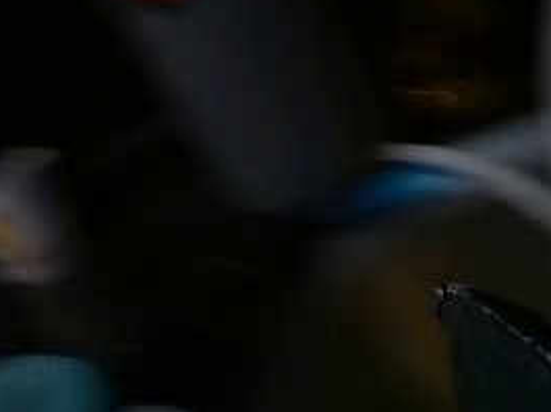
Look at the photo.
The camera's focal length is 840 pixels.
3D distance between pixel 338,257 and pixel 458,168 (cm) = 8.3
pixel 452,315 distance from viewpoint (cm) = 11.4
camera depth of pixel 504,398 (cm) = 9.9
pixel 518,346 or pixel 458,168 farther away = pixel 458,168
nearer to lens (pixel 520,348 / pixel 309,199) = pixel 520,348
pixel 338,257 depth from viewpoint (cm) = 48.8
